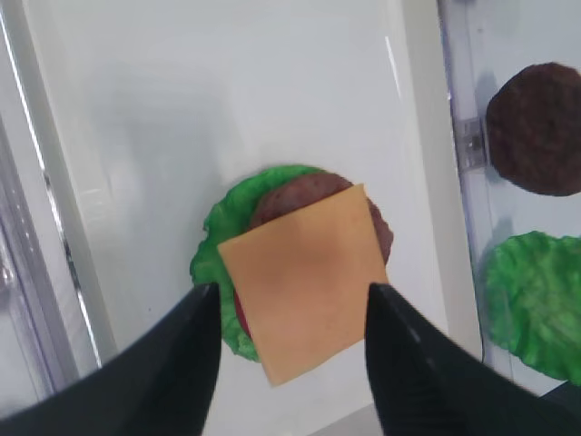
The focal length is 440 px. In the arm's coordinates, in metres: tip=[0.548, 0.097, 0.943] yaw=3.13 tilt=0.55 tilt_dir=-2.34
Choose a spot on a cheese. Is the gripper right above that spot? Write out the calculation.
Cheese: at (304, 281)
Spot straight below the gripper: (195, 251)
Gap right in the image ≈ 0.047 m
Gap up in the image ≈ -0.012 m
Image right, in the arm's axes = (cos(yaw), sin(yaw)) = (cos(3.13), sin(3.13)) = (-1.000, 0.012)
Image up, in the arm's axes = (-sin(yaw), cos(yaw)) = (-0.012, -1.000)
Move = gap right × image right + gap up × image up = 0.047 × (-1.000, 0.012) + (-0.012) × (-0.012, -1.000) = (-0.047, 0.013) m
New position = tip + move = (0.548, 0.097) + (-0.047, 0.013) = (0.501, 0.110) m
Length of the move = √((-0.047)² + 0.013²) = 0.049 m
Lined up (within 0.02 m)? 0.049 ≥ 0.02, so no
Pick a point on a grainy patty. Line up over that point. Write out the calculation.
Grainy patty: at (313, 196)
Spot straight below the gripper: (195, 251)
Gap right in the image ≈ 0.060 m
Gap up in the image ≈ 0.031 m
Image right, in the arm's axes = (cos(yaw), sin(yaw)) = (cos(3.13), sin(3.13)) = (-1.000, 0.012)
Image up, in the arm's axes = (-sin(yaw), cos(yaw)) = (-0.012, -1.000)
Move = gap right × image right + gap up × image up = 0.060 × (-1.000, 0.012) + 0.031 × (-0.012, -1.000) = (-0.060, -0.030) m
New position = tip + move = (0.548, 0.097) + (-0.060, -0.030) = (0.488, 0.067) m
Length of the move = √((-0.060)² + (-0.030)²) = 0.067 m
Lined up already (within 0.02 m)? 0.067 ≥ 0.02, so no
